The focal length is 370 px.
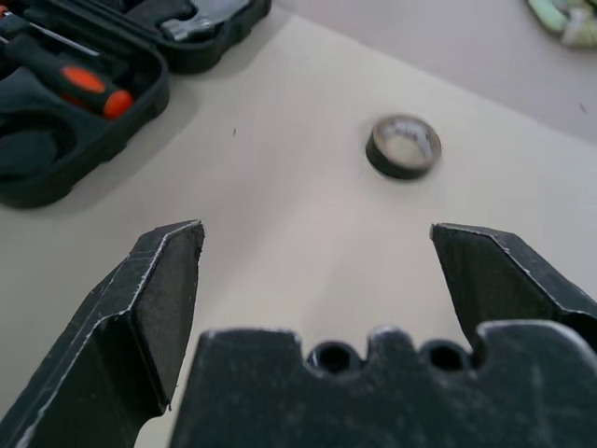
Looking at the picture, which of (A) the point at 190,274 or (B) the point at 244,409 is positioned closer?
(B) the point at 244,409

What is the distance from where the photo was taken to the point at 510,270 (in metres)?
0.069

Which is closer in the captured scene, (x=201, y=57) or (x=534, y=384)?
(x=534, y=384)

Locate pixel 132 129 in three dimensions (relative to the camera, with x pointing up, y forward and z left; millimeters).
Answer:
(62, 246, 108)

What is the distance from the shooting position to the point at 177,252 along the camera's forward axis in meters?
0.079

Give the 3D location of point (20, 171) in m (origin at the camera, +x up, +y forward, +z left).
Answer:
(0.030, 0.212, 0.159)

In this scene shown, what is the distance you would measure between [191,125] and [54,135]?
86mm

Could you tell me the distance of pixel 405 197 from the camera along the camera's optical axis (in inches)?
10.32

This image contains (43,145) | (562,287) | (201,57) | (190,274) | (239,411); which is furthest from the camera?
(201,57)

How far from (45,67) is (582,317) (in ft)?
1.012

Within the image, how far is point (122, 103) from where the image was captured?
0.796ft

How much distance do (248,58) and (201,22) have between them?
45 mm

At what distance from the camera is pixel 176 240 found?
0.080 m

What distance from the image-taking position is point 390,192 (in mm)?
262

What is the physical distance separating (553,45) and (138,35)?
0.395 meters

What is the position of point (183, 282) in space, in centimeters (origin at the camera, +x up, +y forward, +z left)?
(-1.3, 8.2, 2.5)

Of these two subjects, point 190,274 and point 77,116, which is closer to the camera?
point 190,274

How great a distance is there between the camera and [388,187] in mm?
265

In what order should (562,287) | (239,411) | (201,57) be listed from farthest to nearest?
(201,57) > (562,287) > (239,411)

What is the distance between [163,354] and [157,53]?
9.91 inches

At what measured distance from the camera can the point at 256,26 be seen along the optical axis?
0.336 m

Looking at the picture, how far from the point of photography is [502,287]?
0.072 metres

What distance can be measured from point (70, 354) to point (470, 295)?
79 millimetres
